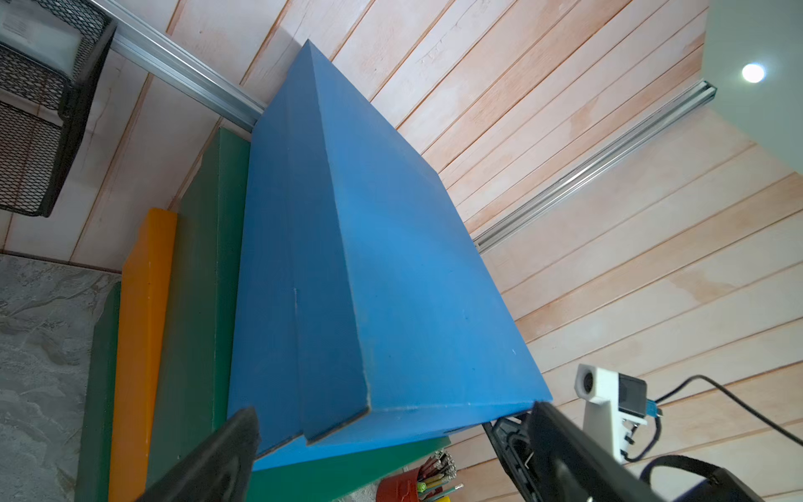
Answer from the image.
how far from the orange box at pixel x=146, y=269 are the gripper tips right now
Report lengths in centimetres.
33.2

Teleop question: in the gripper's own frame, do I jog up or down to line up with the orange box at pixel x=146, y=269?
down

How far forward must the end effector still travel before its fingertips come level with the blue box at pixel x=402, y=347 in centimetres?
3.8

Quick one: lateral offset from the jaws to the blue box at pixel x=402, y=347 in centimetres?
right 0.4

